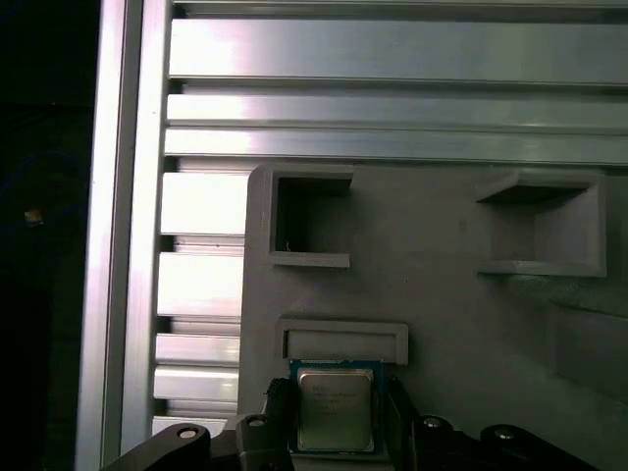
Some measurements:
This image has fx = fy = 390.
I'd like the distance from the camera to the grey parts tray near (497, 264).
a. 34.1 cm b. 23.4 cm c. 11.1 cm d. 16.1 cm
d
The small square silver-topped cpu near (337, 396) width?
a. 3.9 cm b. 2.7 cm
b
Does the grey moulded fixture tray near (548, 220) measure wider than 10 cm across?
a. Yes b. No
b
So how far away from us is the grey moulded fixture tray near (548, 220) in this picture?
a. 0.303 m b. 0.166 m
b
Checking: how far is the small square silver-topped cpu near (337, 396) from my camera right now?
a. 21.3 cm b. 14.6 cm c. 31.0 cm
b
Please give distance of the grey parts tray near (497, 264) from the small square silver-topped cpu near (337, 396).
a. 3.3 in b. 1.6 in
a
